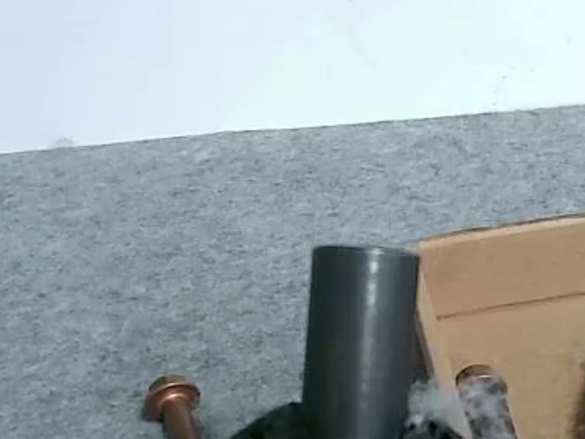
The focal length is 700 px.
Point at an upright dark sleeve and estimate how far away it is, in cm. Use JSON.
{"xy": [360, 348], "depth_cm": 12.0}
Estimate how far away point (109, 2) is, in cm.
39.3
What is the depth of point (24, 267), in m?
0.348
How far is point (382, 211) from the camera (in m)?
0.366
